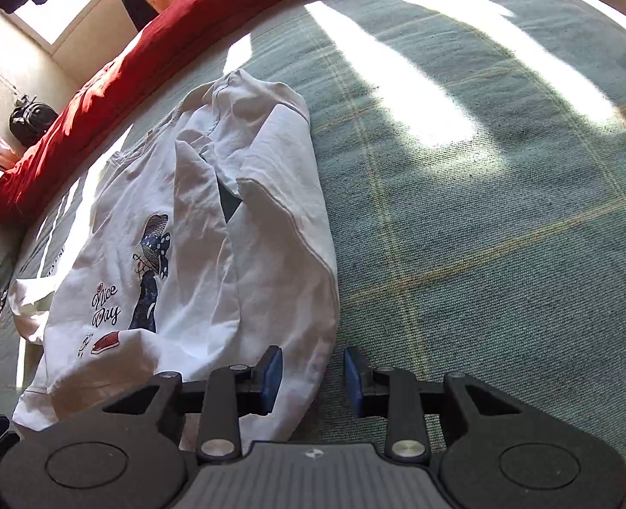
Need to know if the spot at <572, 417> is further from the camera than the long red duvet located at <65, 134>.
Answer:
no
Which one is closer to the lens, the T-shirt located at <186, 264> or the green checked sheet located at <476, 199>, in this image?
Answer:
the green checked sheet
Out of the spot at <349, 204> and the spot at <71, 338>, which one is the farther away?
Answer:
the spot at <71, 338>
